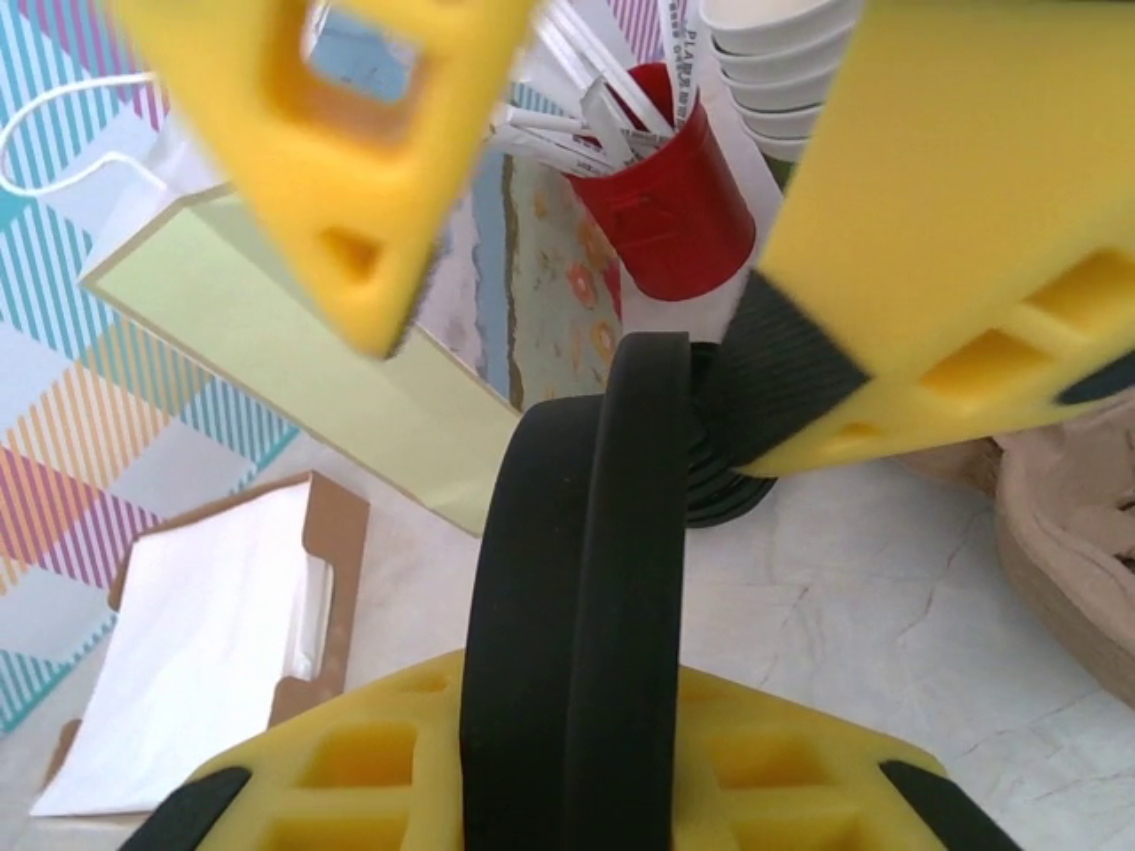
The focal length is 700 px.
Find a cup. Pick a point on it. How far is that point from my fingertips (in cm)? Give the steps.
Where the fingertips would meet: pixel (563, 691), depth ≈ 9.3 cm
Cup: pixel (676, 217), depth ≈ 41.2 cm
Forward = object depth - fingertip depth = 41.2 - 9.3 = 31.9 cm
Right of the fingertips ≈ 7.0 cm
Down from the fingertips ≈ -16.0 cm
Straight-line distance = sqrt(forward^2 + right^2 + down^2) = sqrt(31.9^2 + 7.0^2 + (-16.0)^2) = 36.4 cm
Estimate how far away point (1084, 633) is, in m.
0.216
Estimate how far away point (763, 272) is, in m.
0.088
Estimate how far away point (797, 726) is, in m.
0.068
